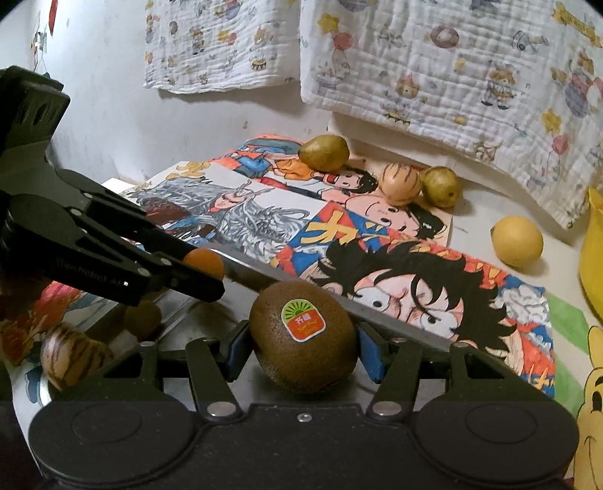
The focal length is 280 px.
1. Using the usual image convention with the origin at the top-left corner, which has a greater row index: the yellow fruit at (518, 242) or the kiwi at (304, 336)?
the kiwi
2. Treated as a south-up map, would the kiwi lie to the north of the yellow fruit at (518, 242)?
yes
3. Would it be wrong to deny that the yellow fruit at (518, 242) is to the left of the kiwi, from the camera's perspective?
no
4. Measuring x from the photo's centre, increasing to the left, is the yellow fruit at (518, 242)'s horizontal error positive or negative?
negative
